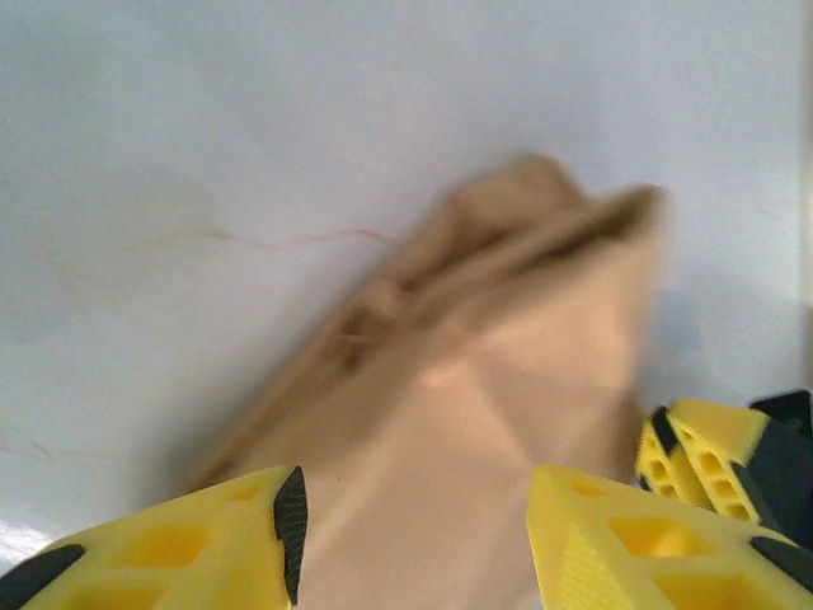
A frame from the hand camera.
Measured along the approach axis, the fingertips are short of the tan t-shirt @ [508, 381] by 3.2 in.
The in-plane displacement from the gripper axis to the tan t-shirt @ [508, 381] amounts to 1.4 in right and 1.2 in down.
